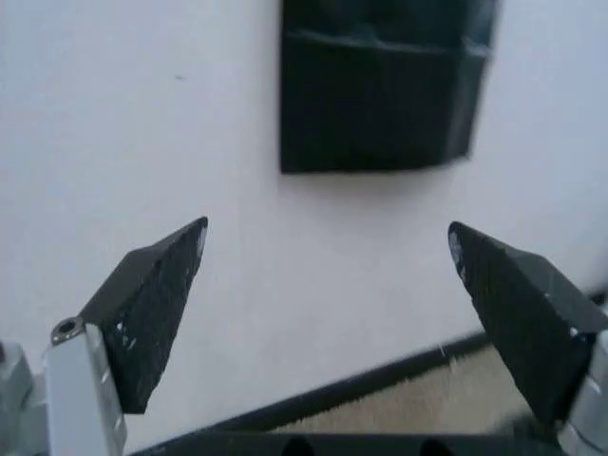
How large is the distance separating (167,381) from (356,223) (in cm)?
35.3

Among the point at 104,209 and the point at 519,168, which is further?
the point at 519,168

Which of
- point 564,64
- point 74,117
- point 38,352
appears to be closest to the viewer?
point 74,117

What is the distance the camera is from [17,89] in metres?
0.288

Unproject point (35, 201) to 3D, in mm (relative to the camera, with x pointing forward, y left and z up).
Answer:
(327, 288, 25)

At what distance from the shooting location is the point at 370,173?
0.466 meters

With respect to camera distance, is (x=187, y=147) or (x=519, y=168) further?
(x=519, y=168)

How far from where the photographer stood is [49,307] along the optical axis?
374 mm

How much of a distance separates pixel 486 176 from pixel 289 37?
419mm

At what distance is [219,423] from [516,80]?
0.667 m

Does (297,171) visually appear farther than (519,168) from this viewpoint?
No

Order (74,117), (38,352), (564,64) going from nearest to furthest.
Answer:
(74,117), (38,352), (564,64)

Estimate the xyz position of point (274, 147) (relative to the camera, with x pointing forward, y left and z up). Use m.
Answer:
(0.397, 0.037, 0.081)

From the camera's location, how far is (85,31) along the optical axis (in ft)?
0.949

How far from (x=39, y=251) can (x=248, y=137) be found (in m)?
0.258

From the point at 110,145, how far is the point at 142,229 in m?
0.083

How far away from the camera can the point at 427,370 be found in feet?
2.368

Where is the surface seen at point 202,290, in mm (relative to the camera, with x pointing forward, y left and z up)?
(441, 144, -63)

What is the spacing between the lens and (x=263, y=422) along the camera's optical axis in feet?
1.943

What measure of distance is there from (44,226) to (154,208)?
0.114m

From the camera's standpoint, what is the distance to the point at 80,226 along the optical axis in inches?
13.86

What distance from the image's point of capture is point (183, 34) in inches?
12.49

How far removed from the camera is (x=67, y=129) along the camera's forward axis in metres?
0.314
